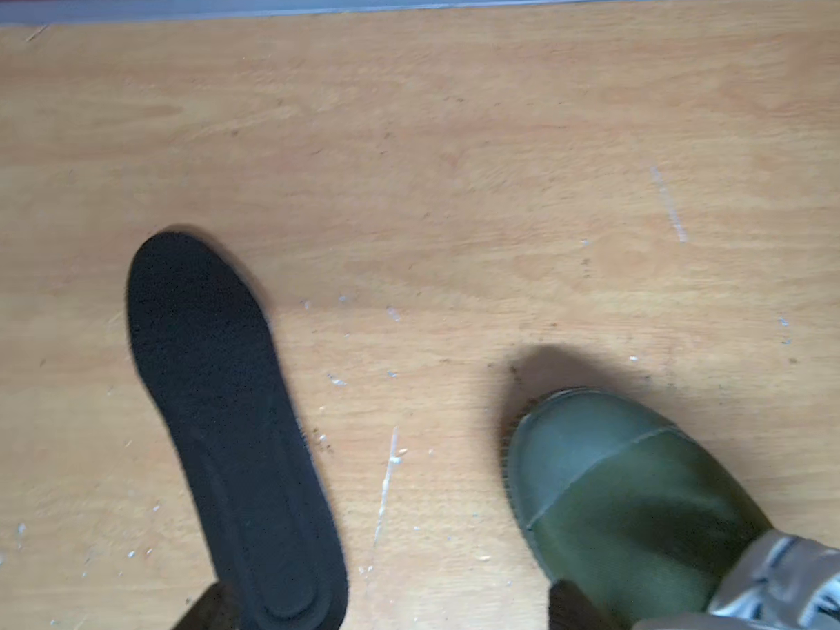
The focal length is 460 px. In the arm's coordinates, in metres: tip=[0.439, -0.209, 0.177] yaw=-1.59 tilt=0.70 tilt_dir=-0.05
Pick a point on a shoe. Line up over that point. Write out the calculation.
Shoe: pixel (635, 517)
Where the gripper would land: (370, 509)
Offset right in the picture ≈ 0.119 m
Offset up in the picture ≈ 0.001 m
Picture right, in the arm's axes = (cos(yaw), sin(yaw)) = (cos(-1.59), sin(-1.59)) = (-0.019, -1.000)
Picture up, in the arm's axes = (-sin(yaw), cos(yaw)) = (1.000, -0.019)
Move = offset right × picture right + offset up × picture up = 0.119 × (-0.019, -1.000) + 0.001 × (1.000, -0.019) = (-0.001, -0.119) m
Goal = tip + move = (0.439, -0.209) + (-0.001, -0.119) = (0.438, -0.328) m
Length of the move = √((-0.001)² + (-0.119)²) = 0.119 m
Lined up before the move (within 0.02 m)? 0.119 ≥ 0.02, so no
